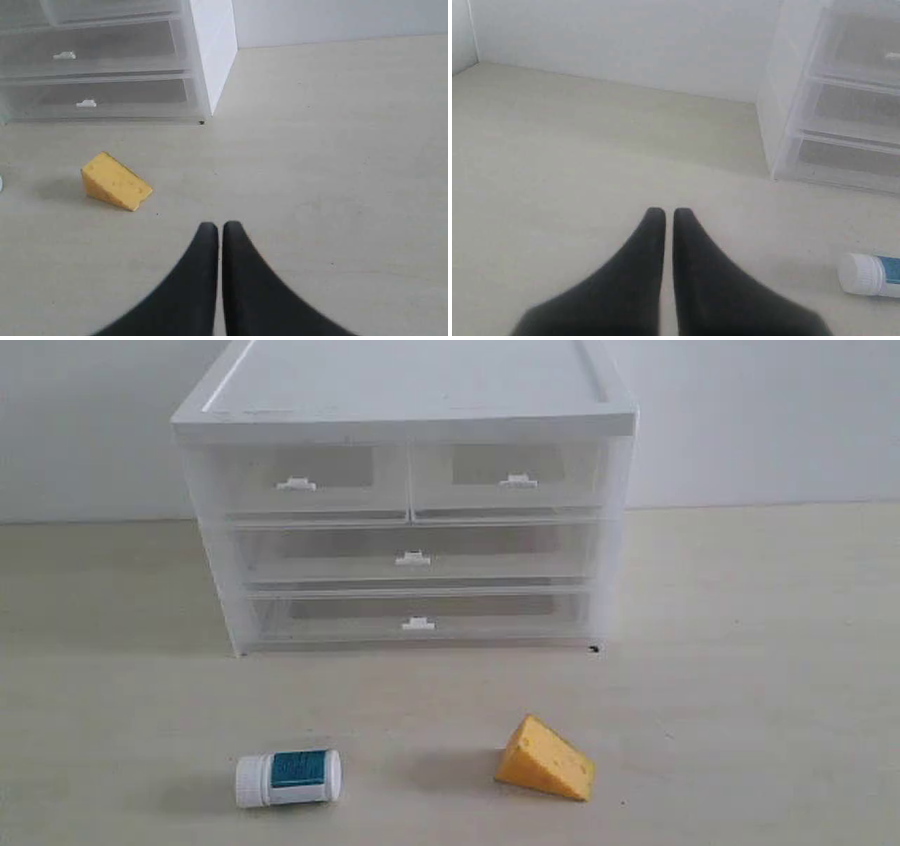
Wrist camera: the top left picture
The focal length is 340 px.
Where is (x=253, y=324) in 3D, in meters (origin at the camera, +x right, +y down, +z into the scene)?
(0.006, 0.031, 0.062)

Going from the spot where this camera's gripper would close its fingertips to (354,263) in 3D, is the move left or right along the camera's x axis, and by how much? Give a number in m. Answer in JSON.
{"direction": "right", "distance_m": 0.107}

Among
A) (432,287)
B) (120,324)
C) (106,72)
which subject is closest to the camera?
(120,324)

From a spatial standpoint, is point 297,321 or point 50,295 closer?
point 297,321

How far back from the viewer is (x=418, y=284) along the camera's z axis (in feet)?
0.854

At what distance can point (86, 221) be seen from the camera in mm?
365

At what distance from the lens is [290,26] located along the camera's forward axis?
623 mm

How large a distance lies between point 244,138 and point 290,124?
64mm

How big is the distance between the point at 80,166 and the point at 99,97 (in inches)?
4.41

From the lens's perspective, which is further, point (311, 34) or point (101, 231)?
point (311, 34)

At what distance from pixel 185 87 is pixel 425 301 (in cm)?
35.2

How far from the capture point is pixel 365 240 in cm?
29.8

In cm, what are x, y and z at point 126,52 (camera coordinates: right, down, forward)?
(-12.4, -12.9, 44.8)

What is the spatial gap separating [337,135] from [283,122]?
72 mm

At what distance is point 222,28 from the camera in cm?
55.1

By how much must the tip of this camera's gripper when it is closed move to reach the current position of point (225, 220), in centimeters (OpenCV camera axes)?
(0.4, 3.4, 21.7)

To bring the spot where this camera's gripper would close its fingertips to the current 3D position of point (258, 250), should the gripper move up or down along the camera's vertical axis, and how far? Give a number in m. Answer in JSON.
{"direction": "down", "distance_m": 0.054}

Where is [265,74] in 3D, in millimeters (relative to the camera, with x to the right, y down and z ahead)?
(70, -130, 571)

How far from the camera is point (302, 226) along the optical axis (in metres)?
0.318

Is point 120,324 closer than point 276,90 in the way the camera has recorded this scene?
Yes

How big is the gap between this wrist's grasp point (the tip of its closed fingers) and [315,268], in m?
0.191

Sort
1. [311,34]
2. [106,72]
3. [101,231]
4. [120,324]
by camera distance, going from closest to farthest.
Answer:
[120,324] → [101,231] → [106,72] → [311,34]

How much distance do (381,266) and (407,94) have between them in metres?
0.280

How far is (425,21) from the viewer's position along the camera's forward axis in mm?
582

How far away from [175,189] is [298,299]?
0.318m

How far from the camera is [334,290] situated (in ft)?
0.875

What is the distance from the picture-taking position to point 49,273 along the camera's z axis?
0.318 meters
